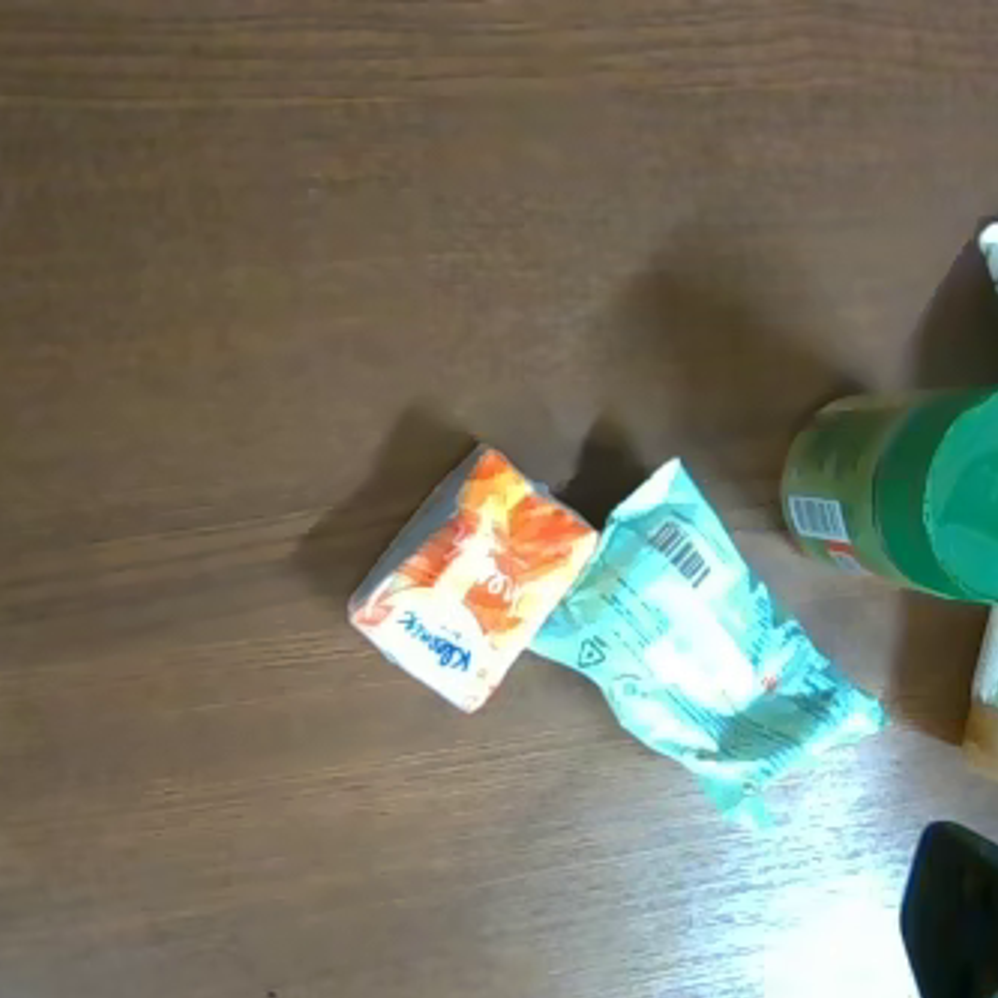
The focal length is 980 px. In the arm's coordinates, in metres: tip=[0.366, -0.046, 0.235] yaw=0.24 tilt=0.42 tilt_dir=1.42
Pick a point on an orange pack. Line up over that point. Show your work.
Orange pack: at (484, 558)
Spot straight below the gripper: (306, 589)
Error right in the image ≈ 0.056 m
Error up in the image ≈ 0.013 m
Image right, in the arm's axes = (cos(yaw), sin(yaw)) = (cos(0.24), sin(0.24)) = (0.971, 0.238)
Image up, in the arm's axes = (-sin(yaw), cos(yaw)) = (-0.238, 0.971)
Move = error right × image right + error up × image up = 0.056 × (0.971, 0.238) + 0.013 × (-0.238, 0.971) = (0.051, 0.026) m
New position = tip + move = (0.366, -0.046) + (0.051, 0.026) = (0.417, -0.020) m
Distance to move = √(0.051² + 0.026²) = 0.057 m
Lined up to begin with (within 0.02 m)? 0.057 ≥ 0.02, so no
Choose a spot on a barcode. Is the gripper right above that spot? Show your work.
Barcode: at (810, 510)
Spot straight below the gripper: (306, 589)
Error right in the image ≈ 0.175 m
Error up in the image ≈ 0.029 m
Image right, in the arm's axes = (cos(yaw), sin(yaw)) = (cos(0.24), sin(0.24)) = (0.971, 0.238)
Image up, in the arm's axes = (-sin(yaw), cos(yaw)) = (-0.238, 0.971)
Move = error right × image right + error up × image up = 0.175 × (0.971, 0.238) + 0.029 × (-0.238, 0.971) = (0.163, 0.070) m
New position = tip + move = (0.366, -0.046) + (0.163, 0.070) = (0.529, 0.024) m
Distance to move = √(0.163² + 0.070²) = 0.177 m
Lined up (within 0.02 m)? 0.177 ≥ 0.02, so no
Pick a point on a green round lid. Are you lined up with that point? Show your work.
Green round lid: at (990, 469)
Spot straight below the gripper: (306, 589)
Error right in the image ≈ 0.197 m
Error up in the image ≈ 0.044 m
Image right, in the arm's axes = (cos(yaw), sin(yaw)) = (cos(0.24), sin(0.24)) = (0.971, 0.238)
Image up, in the arm's axes = (-sin(yaw), cos(yaw)) = (-0.238, 0.971)
Move = error right × image right + error up × image up = 0.197 × (0.971, 0.238) + 0.044 × (-0.238, 0.971) = (0.181, 0.090) m
New position = tip + move = (0.366, -0.046) + (0.181, 0.090) = (0.547, 0.044) m
Distance to move = √(0.181² + 0.090²) = 0.202 m
Lined up (within 0.02 m)? 0.202 ≥ 0.02, so no
